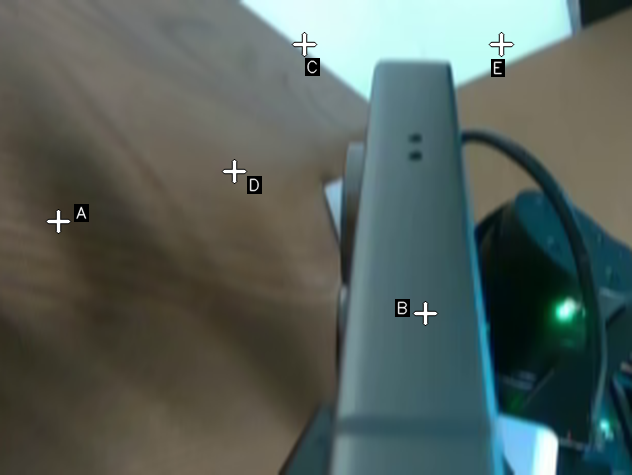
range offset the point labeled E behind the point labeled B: 0.961 m
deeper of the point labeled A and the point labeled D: the point labeled D
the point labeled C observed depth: 0.874 m
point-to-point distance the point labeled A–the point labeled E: 0.844 m
